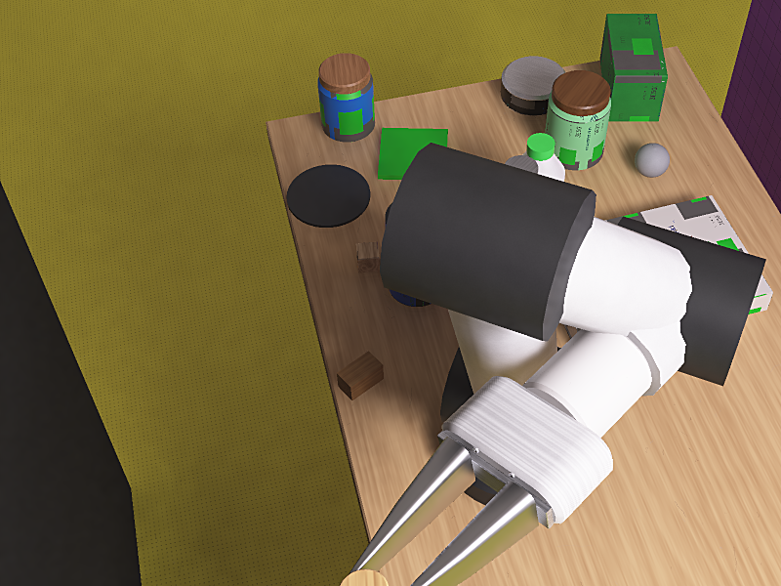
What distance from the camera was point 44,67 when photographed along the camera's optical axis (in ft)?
9.36

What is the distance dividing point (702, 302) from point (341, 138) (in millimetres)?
697

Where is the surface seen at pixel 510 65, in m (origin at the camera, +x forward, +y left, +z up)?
(1.483, -0.156, 0.295)

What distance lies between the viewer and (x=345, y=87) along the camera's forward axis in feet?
4.52

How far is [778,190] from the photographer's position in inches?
61.80

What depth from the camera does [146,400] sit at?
2.22 meters

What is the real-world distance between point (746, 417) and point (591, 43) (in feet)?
6.02

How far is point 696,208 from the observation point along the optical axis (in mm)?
1324

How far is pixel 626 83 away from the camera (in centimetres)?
141.1

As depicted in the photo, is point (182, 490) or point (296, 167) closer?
point (296, 167)

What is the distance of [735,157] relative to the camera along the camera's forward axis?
55.76 inches

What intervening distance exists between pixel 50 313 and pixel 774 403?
3.271 ft

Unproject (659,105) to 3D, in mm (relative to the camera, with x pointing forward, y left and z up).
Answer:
(1438, -339, 236)

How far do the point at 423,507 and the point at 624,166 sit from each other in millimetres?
737

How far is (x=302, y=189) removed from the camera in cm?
139.8

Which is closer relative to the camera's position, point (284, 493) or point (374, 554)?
point (374, 554)

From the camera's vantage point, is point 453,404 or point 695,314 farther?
point 453,404

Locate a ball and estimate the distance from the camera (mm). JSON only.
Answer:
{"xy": [652, 160], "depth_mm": 1368}
